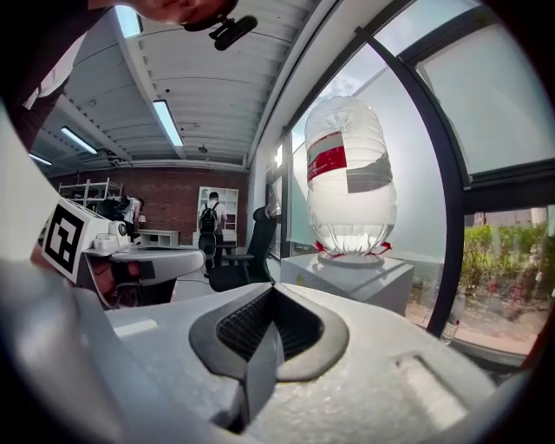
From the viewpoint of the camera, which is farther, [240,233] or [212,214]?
[240,233]

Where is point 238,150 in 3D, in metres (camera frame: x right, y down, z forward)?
(-0.917, -1.770, 3.094)

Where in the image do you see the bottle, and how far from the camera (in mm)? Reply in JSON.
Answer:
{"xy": [349, 177], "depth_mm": 251}

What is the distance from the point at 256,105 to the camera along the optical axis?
67.94 inches

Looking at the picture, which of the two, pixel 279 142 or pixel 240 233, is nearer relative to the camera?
pixel 279 142

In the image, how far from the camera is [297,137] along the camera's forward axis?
1.682 metres

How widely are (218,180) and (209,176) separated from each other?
0.978ft

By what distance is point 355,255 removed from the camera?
273mm

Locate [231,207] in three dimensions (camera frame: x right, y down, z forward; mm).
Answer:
(-1112, -299, 3325)

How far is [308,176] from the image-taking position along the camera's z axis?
0.362 meters

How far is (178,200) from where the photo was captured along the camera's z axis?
3.052 metres

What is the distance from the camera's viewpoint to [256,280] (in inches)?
42.17

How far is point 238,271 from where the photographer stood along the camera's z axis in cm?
121.2

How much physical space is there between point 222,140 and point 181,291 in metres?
3.053

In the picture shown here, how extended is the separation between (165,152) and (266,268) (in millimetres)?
3928

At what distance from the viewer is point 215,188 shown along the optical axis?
10.573 feet

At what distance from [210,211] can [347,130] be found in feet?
8.466

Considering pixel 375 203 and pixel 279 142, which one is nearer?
pixel 375 203
